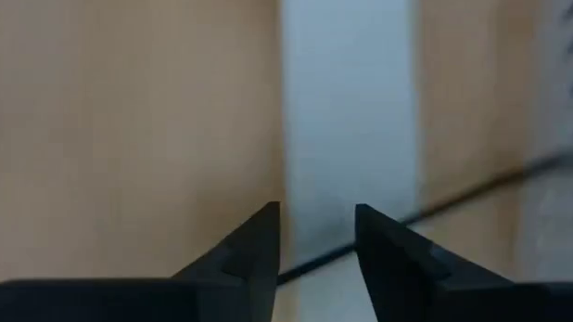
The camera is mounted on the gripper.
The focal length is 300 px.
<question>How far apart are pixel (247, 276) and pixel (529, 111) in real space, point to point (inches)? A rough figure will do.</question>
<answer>Approximately 5 in.</answer>
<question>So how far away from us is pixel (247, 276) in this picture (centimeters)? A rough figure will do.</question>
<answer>It's 6 cm away.</answer>
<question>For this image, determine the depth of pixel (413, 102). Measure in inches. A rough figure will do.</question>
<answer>Around 5 in.</answer>
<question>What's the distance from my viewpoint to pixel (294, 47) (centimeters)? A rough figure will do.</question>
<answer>Roughly 12 cm from the viewpoint.</answer>
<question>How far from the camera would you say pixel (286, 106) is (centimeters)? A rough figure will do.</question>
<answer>The camera is 12 cm from pixel (286, 106).</answer>
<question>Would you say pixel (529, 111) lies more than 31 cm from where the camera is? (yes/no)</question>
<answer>no</answer>
